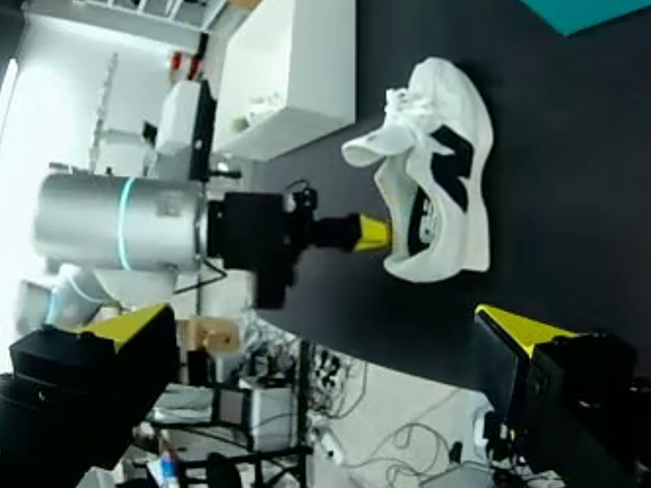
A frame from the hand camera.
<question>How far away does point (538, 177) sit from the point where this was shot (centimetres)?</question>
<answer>41.5 cm</answer>
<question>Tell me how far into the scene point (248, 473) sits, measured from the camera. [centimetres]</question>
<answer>239.5 cm</answer>
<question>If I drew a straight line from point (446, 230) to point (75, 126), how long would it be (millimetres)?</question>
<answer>4824 mm</answer>
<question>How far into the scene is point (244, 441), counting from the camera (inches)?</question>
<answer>82.1 in</answer>
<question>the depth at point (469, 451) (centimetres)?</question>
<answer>117.2 cm</answer>
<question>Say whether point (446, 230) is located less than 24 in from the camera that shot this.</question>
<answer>Yes</answer>
